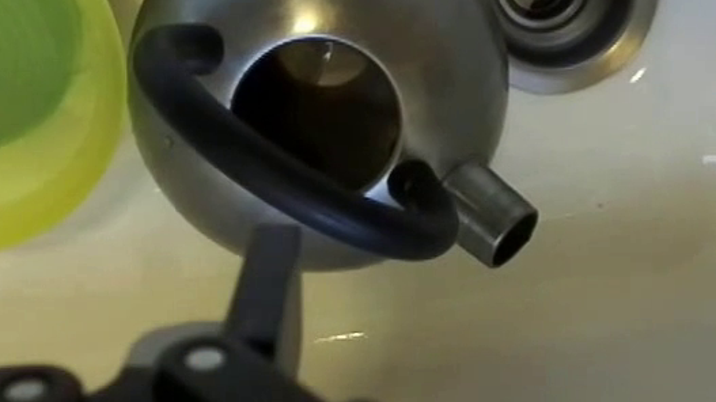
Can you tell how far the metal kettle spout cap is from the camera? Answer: 43.4 centimetres
